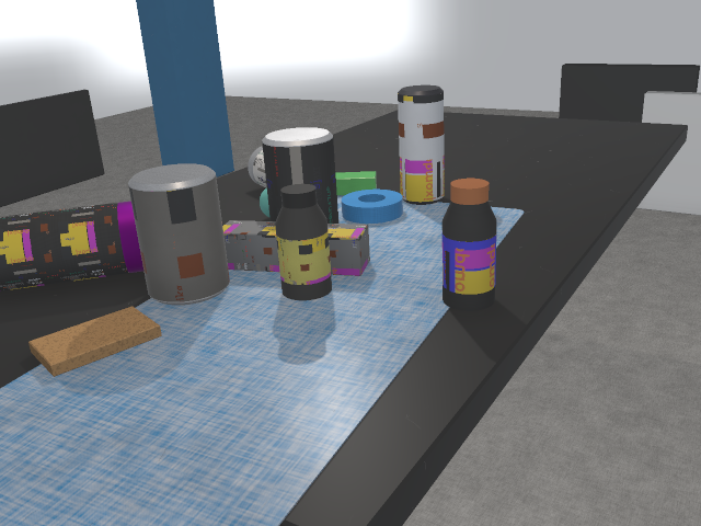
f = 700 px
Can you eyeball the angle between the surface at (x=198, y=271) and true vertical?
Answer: About 0°
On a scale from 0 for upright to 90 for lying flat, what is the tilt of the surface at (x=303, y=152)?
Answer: About 0°
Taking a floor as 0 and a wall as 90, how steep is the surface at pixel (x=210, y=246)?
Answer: About 90°
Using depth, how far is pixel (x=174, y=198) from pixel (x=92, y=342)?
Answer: About 13 cm
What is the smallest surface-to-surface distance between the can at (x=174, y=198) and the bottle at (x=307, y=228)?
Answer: About 5 cm
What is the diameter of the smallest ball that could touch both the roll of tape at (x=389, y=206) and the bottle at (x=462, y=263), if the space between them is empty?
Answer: About 20 cm
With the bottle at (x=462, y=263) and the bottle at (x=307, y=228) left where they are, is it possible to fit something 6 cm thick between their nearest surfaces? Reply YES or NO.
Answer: YES
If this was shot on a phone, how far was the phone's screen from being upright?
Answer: About 22°
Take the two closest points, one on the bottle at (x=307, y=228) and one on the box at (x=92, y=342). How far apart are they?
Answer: About 11 cm
